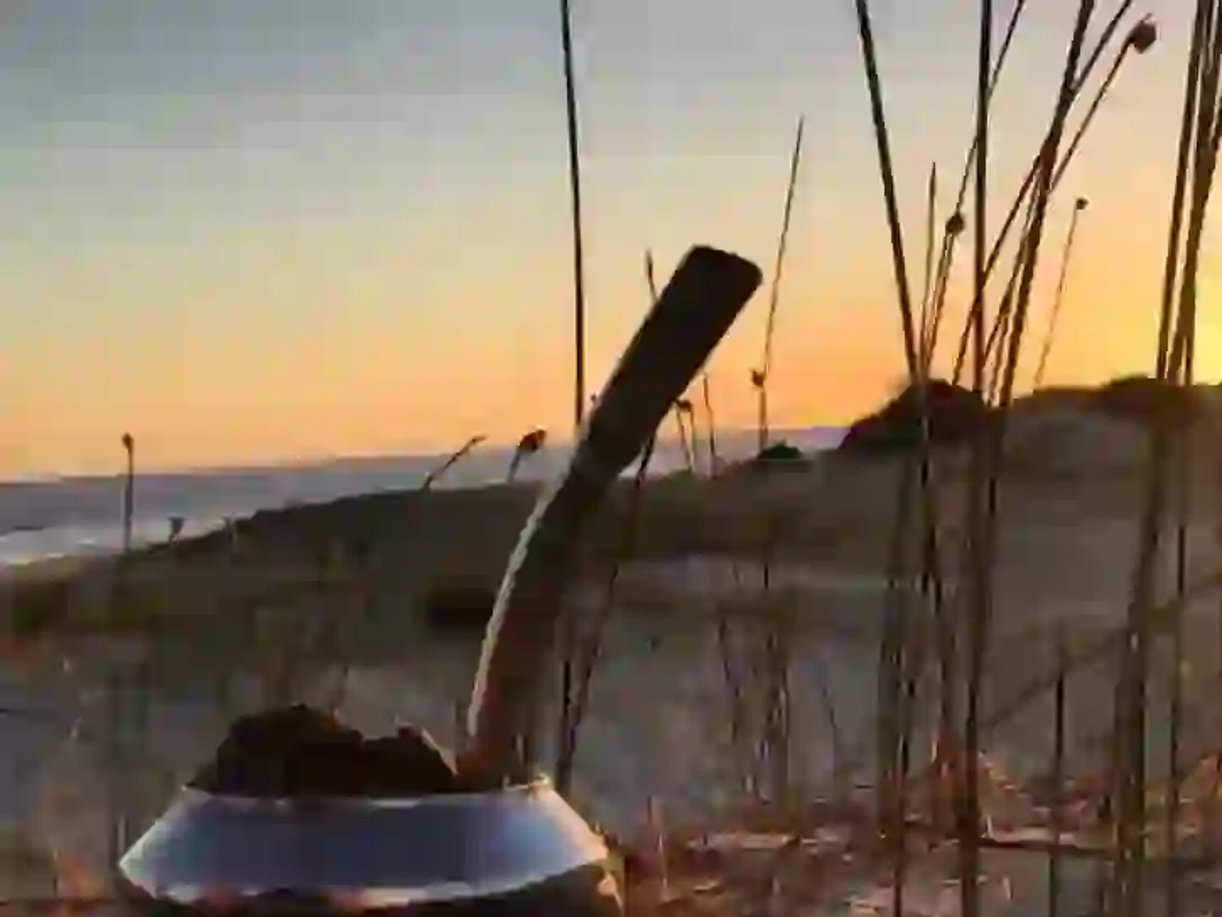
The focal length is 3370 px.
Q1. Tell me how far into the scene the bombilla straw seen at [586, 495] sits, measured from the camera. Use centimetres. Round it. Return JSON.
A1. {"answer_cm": 56}

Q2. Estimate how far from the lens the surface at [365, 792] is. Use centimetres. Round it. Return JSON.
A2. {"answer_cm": 51}

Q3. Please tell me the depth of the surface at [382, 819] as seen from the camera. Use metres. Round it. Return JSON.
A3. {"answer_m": 0.51}

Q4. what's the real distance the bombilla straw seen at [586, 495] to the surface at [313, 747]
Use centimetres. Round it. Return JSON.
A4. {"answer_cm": 7}

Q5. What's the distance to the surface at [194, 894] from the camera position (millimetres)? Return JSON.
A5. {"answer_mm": 507}

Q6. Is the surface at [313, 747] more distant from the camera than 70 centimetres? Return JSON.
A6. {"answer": false}

